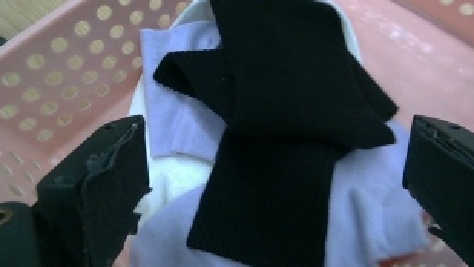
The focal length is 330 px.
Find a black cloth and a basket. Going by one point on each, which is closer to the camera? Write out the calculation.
Black cloth: at (304, 108), depth ≈ 17.4 cm
Basket: at (462, 28), depth ≈ 22.7 cm
Comparison: 17.4 < 22.7
Answer: black cloth
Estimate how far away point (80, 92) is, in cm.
20.9
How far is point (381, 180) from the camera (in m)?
0.18
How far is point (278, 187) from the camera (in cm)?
17.7
